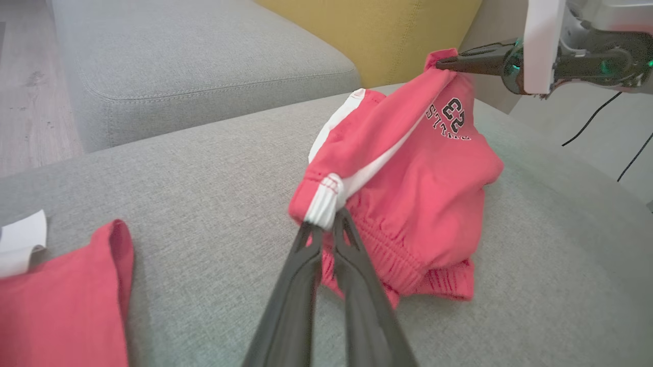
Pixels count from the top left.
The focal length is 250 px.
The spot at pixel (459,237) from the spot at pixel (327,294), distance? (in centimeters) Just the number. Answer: 8.2
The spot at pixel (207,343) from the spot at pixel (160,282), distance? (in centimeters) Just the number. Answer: 4.5
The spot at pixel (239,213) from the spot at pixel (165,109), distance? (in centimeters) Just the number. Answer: 30.2
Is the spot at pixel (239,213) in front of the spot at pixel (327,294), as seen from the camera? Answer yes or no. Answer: No.
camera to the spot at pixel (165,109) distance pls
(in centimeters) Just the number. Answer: 37.2
